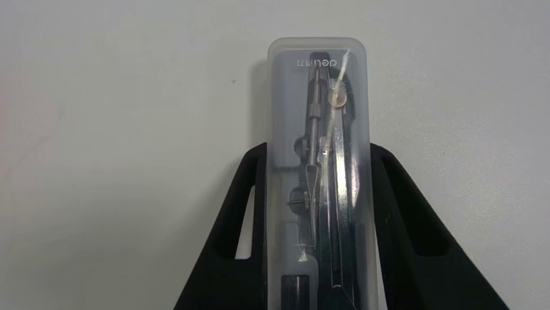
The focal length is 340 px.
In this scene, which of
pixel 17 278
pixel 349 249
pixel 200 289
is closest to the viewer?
pixel 200 289

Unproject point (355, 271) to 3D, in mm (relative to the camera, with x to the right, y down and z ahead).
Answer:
(26, 37, 106)

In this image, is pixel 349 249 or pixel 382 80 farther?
pixel 382 80

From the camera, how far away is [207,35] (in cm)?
14.9

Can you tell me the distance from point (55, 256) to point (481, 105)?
0.176m

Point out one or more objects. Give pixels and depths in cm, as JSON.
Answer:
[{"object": "case", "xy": [317, 105], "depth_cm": 11.8}]

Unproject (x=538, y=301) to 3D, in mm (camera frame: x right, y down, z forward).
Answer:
(94, 52, 115)

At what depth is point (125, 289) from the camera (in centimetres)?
12.7

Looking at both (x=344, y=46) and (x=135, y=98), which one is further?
(x=135, y=98)

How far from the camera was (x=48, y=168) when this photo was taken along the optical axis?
140 millimetres

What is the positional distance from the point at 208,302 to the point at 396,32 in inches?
5.01

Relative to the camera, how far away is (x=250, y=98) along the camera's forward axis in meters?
0.141

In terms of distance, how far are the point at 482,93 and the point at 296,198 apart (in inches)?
3.49

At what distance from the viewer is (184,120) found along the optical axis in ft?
0.462

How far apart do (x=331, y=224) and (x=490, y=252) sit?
2.49 inches

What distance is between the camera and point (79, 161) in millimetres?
140

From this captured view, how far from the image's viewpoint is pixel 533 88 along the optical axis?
133mm

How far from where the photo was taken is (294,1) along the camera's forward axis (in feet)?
0.491
